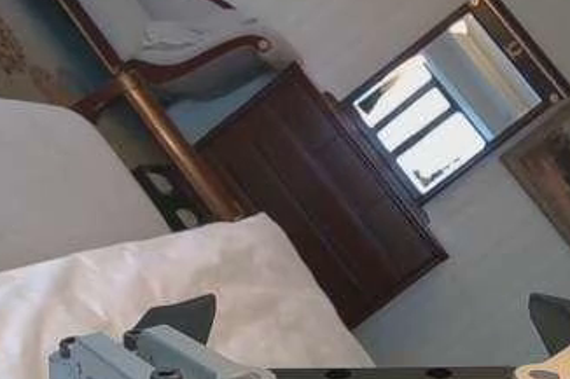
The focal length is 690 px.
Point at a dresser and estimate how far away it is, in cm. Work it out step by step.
Location: (296, 163)
Edge pixels: (246, 104), (403, 289)
Apparent span = sqrt((403 - 246)^2 + (289 - 104)^2) = 243 px
Actual span ≈ 113.6 cm
Depth = focal length * actual span / apparent span = 690 * 113.6 / 243 = 322.6 cm
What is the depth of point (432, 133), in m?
3.62
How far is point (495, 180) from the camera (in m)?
3.61
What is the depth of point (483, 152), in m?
3.58
